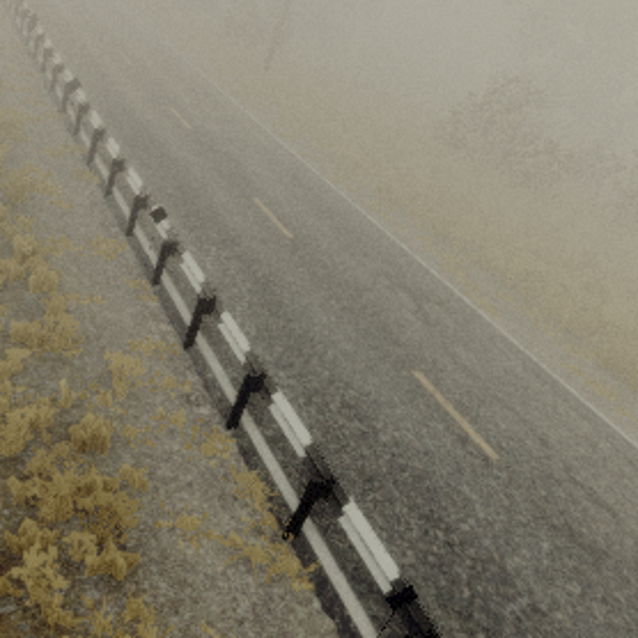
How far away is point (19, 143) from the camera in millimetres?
17042

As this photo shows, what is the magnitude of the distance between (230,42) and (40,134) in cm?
2522

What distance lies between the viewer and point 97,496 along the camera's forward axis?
23.0 feet

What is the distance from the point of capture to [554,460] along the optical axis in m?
11.8

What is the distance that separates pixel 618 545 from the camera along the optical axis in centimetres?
1030

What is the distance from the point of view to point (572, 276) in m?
21.3

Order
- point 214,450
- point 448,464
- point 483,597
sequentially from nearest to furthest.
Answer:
point 483,597 < point 214,450 < point 448,464

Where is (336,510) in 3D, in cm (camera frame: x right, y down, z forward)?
(15, 210, 797)

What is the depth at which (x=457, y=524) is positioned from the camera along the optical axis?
938 cm

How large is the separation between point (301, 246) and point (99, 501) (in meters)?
10.2

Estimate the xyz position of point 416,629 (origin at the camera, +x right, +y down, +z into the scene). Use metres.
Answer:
(0.86, 2.88, 6.80)

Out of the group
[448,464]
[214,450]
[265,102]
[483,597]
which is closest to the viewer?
[483,597]

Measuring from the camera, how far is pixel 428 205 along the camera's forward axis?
23.5 metres

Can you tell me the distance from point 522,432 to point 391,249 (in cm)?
740

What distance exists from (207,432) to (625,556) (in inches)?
219

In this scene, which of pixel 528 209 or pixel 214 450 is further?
pixel 528 209

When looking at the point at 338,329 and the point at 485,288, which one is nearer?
the point at 338,329

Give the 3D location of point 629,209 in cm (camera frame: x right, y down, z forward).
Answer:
(1137, -386, 3192)

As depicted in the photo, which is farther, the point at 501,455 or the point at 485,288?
the point at 485,288

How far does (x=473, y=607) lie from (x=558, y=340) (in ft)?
33.5

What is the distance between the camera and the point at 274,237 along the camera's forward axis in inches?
642
